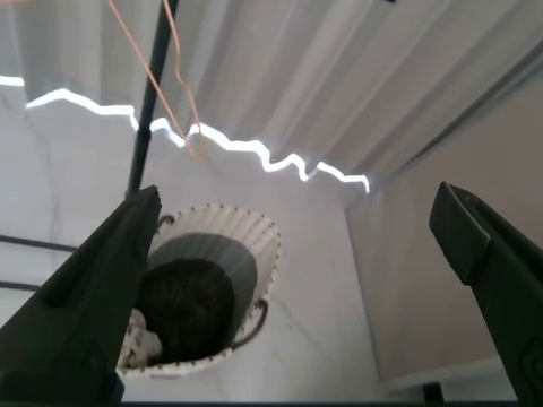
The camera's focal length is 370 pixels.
Quick one: the point at 230,123 nearer the lens than the point at 414,43? Reply YES or NO.
Answer:
NO
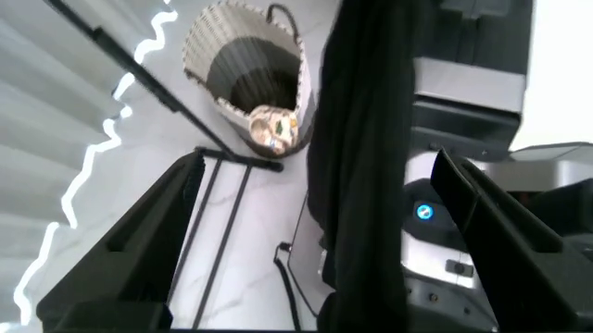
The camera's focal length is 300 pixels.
Quick one: the point at 245,117 nearer the lens than the point at 259,263? Reply YES or NO.
Answer:
YES
